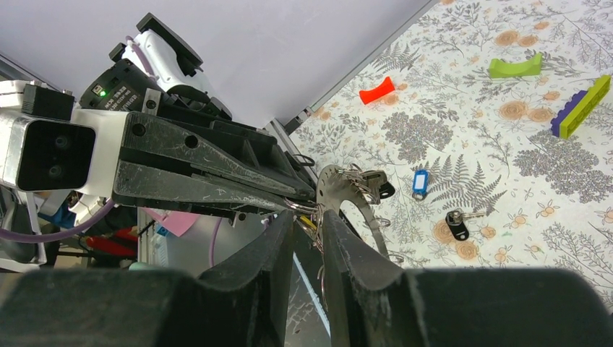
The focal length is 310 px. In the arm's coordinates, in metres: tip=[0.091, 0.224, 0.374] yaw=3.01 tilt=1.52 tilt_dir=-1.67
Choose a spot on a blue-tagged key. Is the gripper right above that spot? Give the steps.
Blue-tagged key: pixel (420, 180)
Spot straight below the gripper: (469, 334)
Offset right in the picture ≈ -0.009 m
Offset up in the picture ≈ 0.243 m
Picture right, in the arm's axes = (cos(yaw), sin(yaw)) = (cos(3.01), sin(3.01)) = (-0.991, 0.131)
Picture up, in the arm's axes = (-sin(yaw), cos(yaw)) = (-0.131, -0.991)
Move = offset right × picture right + offset up × picture up = -0.009 × (-0.991, 0.131) + 0.243 × (-0.131, -0.991) = (-0.023, -0.242) m
Target = tip + move = (0.091, 0.224) + (-0.023, -0.242) = (0.068, -0.018) m
Length of the move = √((-0.023)² + (-0.242)²) = 0.243 m
Lined up (within 0.02 m)? 0.243 ≥ 0.02, so no
